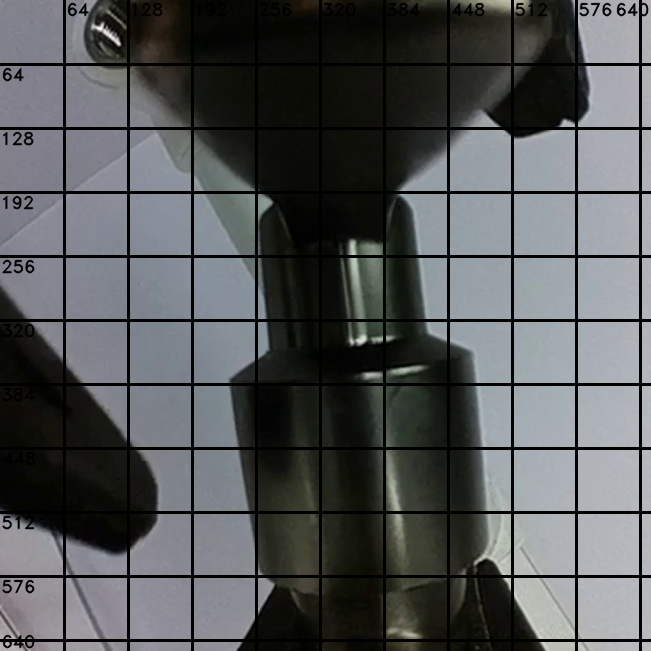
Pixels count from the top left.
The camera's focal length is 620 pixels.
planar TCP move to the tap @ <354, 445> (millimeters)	4 left and 47 up
